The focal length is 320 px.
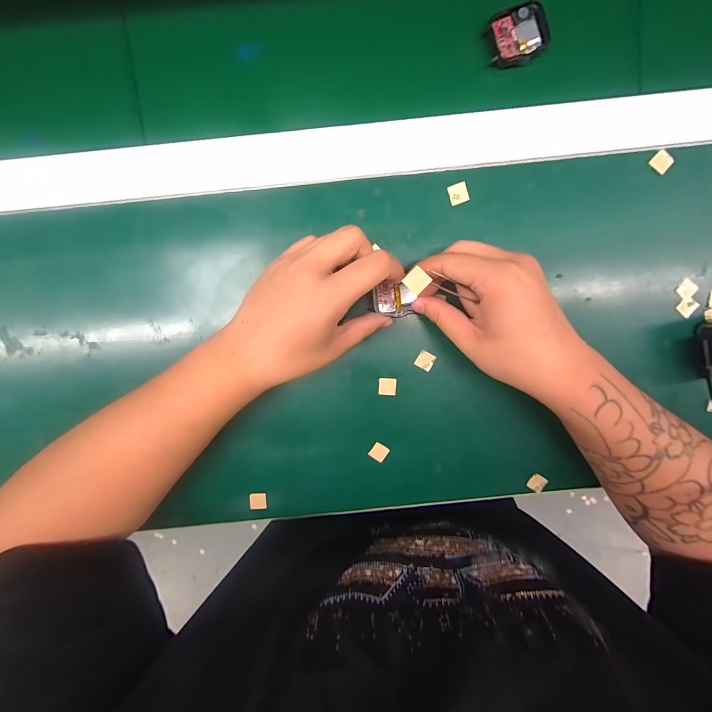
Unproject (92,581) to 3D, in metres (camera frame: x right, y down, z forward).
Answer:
(-0.170, 0.146, 0.208)

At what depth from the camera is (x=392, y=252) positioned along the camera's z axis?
277 mm

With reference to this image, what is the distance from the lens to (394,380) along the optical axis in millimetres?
292

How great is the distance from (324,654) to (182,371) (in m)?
0.20

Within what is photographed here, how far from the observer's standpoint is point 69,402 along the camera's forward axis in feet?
0.95

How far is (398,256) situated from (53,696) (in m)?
0.34

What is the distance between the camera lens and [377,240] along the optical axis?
275mm

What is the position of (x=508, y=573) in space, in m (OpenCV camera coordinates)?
(0.110, 0.157, 0.232)

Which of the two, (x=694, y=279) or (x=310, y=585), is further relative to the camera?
(x=694, y=279)

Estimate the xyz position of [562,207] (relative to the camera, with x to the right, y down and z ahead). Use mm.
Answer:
(177, -127, 276)

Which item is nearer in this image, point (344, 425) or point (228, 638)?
point (228, 638)

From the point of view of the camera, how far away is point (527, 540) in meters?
0.27

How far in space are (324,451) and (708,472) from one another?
288 mm

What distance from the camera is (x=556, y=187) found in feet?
0.90

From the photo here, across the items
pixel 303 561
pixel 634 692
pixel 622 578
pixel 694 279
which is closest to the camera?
pixel 634 692

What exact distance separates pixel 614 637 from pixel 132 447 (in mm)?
338

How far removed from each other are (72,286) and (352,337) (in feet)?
0.81

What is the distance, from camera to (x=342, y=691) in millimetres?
163

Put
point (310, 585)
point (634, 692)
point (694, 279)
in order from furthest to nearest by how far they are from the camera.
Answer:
point (694, 279) → point (310, 585) → point (634, 692)

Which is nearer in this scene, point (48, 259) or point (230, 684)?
point (230, 684)

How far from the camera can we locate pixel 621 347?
29.4cm

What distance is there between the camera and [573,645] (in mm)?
183

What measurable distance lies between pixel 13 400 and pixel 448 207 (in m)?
0.42
